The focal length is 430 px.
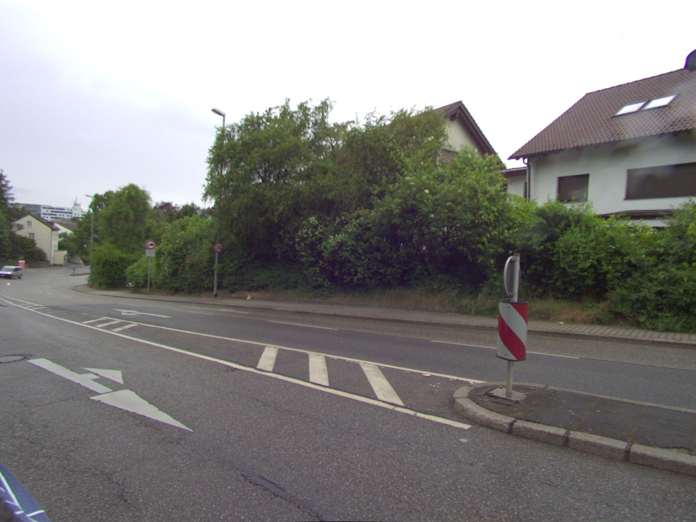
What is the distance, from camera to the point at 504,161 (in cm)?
1747

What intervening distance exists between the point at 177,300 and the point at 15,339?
14923 mm

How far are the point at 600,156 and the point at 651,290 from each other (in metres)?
12.2

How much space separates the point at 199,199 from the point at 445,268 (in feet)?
44.6

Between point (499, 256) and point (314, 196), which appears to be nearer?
point (499, 256)

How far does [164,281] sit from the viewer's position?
29.0 meters

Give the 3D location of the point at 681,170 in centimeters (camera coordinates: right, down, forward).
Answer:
(1407, -372, 1843)

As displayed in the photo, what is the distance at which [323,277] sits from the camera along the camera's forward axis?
19440mm

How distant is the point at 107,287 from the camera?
137 ft

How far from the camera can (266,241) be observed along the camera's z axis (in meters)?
23.2

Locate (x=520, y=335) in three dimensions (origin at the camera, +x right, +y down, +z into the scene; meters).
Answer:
(4.07, 1.71, 10.32)

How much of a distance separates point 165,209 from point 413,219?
162ft

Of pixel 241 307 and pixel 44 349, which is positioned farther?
pixel 241 307

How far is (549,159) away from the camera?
76.2ft

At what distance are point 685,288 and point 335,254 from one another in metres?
11.6

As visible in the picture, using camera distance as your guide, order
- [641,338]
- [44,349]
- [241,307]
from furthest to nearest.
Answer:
[241,307]
[641,338]
[44,349]

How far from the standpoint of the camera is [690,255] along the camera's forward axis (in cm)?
1236

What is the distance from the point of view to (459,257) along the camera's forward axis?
1644 centimetres

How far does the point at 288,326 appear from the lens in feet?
37.7

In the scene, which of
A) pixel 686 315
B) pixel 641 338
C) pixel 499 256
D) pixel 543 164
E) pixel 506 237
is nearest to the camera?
pixel 641 338

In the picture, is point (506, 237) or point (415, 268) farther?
point (415, 268)

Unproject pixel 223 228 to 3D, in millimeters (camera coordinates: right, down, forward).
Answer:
(-6111, -1545, 21253)

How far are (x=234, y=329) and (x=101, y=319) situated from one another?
4.94 m
